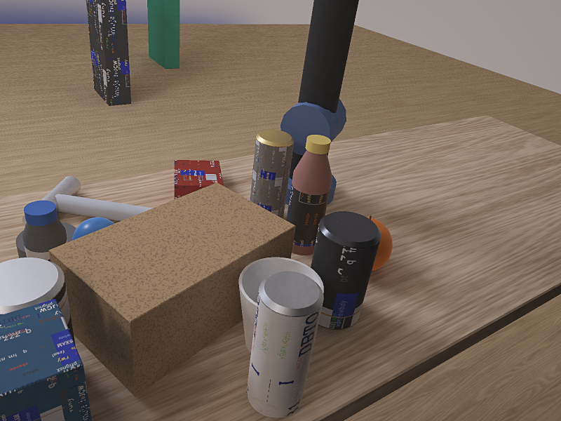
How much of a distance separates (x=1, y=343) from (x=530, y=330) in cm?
161.5

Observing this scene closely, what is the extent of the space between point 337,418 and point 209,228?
231mm

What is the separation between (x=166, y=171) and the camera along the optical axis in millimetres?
803

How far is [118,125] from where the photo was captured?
2.559 meters

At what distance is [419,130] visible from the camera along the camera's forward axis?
1.129m

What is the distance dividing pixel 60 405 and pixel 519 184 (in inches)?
35.12

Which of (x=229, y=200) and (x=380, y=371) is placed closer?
(x=380, y=371)

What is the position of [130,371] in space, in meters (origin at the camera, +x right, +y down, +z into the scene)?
(-0.133, 0.142, 0.414)

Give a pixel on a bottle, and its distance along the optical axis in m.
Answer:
[310,194], 0.593 m

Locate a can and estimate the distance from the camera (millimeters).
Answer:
[344, 265], 478 millimeters

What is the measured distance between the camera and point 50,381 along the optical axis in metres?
0.293

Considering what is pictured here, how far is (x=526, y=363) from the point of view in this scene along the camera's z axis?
140.9cm

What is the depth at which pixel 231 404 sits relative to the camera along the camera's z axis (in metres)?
0.433

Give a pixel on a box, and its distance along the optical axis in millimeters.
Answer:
[166,280], 426 millimeters

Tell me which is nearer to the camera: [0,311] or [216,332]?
[0,311]

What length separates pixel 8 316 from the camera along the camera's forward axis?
32.9 centimetres

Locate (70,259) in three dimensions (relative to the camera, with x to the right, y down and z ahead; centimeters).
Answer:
(-19.5, 4.6, 43.4)

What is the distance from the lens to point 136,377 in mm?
416

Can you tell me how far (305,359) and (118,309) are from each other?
0.529 feet

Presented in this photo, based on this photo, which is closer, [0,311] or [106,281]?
[0,311]
